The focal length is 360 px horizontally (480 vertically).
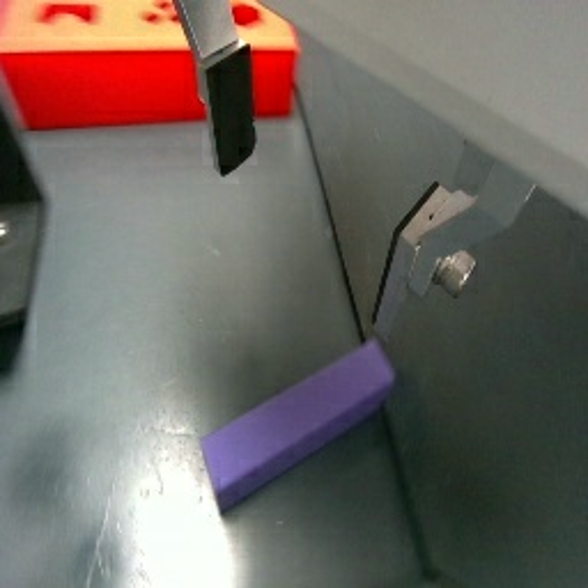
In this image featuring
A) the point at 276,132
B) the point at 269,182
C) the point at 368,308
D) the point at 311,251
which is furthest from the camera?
the point at 276,132

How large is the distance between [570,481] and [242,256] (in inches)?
7.90

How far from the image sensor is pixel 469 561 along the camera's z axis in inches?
6.30

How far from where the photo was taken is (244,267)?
0.829ft

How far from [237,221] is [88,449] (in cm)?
14.9

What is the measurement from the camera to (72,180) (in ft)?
0.900

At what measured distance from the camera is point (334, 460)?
198 mm

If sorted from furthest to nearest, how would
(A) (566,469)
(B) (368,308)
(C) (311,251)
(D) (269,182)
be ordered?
(D) (269,182) > (C) (311,251) > (B) (368,308) > (A) (566,469)

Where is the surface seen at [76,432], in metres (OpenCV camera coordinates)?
(-0.114, 0.057, 0.192)

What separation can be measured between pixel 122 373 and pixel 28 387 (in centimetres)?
5.1

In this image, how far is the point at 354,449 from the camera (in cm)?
20.2

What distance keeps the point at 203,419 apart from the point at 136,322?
0.066 m

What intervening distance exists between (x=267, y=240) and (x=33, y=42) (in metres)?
0.206

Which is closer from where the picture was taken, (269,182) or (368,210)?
(368,210)

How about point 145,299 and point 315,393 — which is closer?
point 315,393

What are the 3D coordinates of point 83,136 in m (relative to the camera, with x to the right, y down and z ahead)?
(-0.171, -0.099, 0.298)

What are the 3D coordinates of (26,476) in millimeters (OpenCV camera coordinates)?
(-133, 70, 181)

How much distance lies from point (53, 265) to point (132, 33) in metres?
0.151

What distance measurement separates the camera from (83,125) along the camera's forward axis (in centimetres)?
30.1

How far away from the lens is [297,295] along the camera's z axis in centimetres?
24.6

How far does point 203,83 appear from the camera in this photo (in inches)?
5.97

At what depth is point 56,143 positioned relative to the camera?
0.955 ft

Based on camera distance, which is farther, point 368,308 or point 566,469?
point 368,308
